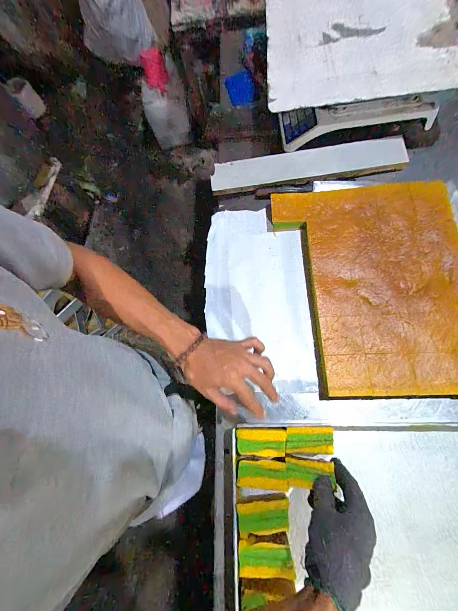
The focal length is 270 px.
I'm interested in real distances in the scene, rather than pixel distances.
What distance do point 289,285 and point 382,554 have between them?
473 millimetres

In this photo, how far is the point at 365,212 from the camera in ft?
1.883

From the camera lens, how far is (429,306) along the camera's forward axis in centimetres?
48.3

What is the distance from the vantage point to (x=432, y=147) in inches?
25.13

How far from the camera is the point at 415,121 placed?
0.602 metres

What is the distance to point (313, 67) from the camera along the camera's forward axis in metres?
0.628

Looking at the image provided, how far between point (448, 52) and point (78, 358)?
35.15 inches

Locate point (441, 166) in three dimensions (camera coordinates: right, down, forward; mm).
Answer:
(524, -343, 653)

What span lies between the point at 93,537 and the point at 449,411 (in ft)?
1.819

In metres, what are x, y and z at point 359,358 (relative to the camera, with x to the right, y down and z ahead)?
(0.232, 0.095, 0.473)

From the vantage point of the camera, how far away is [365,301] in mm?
506

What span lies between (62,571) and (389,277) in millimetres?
606

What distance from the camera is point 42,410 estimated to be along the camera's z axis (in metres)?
0.205

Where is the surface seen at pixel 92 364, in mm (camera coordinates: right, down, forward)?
(-136, 58, 264)

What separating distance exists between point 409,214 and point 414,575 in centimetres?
62.7

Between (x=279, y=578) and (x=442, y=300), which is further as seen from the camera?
(x=442, y=300)

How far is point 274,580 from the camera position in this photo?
0.361 meters

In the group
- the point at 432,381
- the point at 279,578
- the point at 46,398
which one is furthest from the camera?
the point at 432,381

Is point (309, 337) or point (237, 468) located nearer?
point (237, 468)

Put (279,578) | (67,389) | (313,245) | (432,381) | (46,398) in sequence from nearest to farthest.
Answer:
(46,398) < (67,389) < (279,578) < (432,381) < (313,245)

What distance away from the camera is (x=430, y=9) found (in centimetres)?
62.3

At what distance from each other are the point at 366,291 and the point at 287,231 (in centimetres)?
21.4
